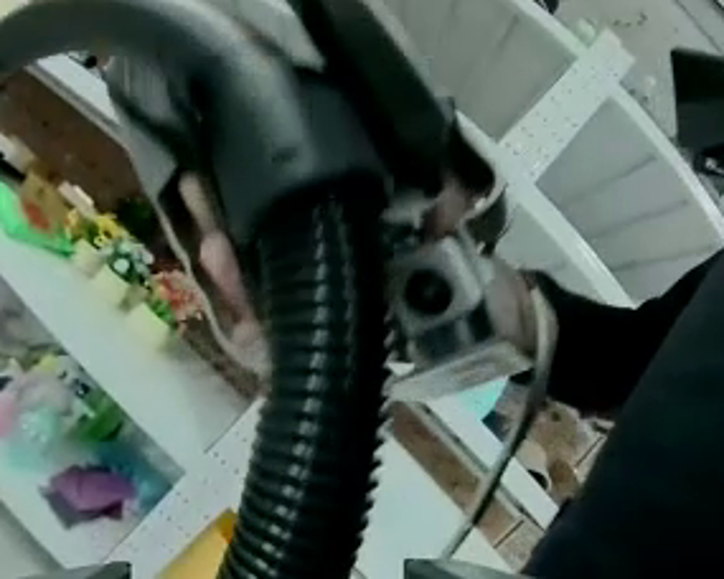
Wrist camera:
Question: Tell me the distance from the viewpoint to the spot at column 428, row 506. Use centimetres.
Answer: 75.4 cm.

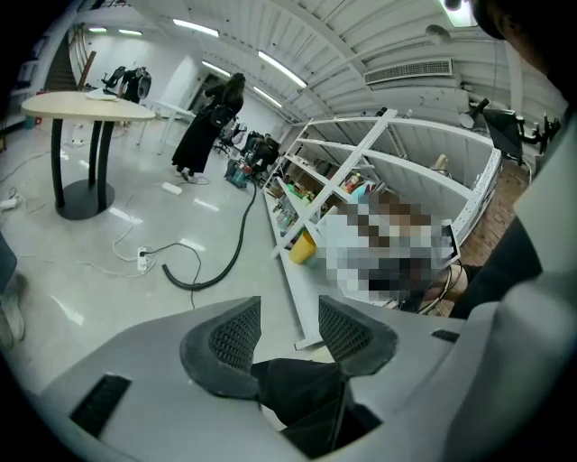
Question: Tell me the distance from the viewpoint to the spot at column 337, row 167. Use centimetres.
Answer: 233.1 cm.

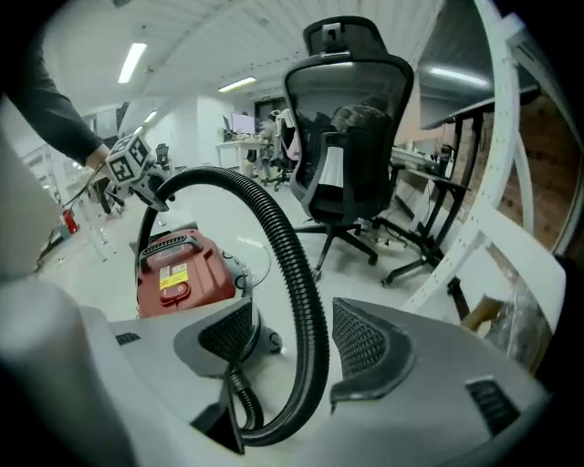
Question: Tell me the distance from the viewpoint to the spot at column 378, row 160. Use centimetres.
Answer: 48.1 cm.

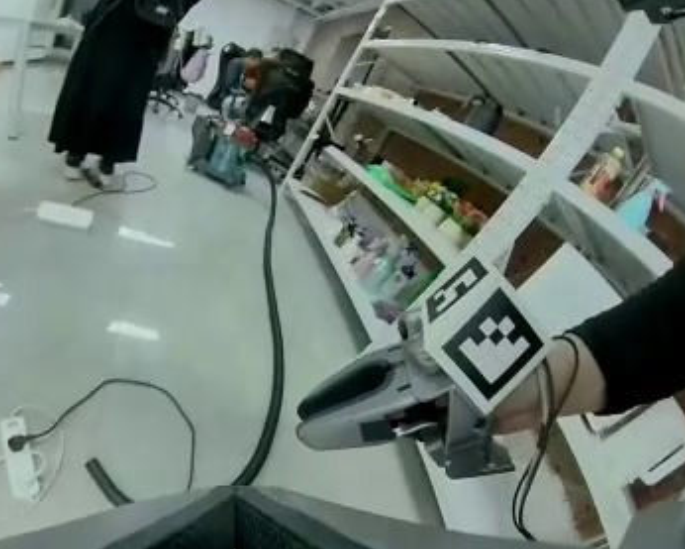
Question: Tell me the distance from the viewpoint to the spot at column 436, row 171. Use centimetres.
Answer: 235.1 cm.

